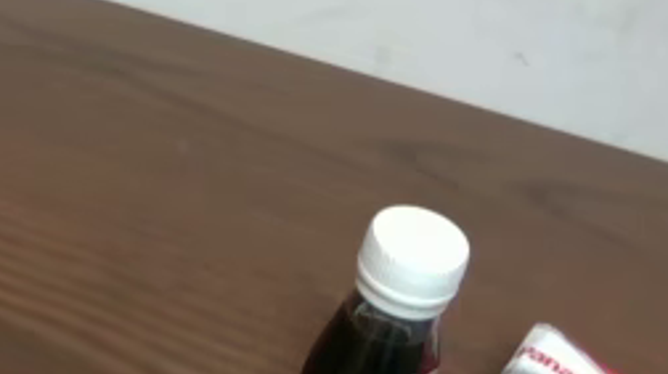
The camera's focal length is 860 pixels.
How much jaw opening does the white cap require?
=> 1.1in
Distance of the white cap from the lens?
=> 9.5in
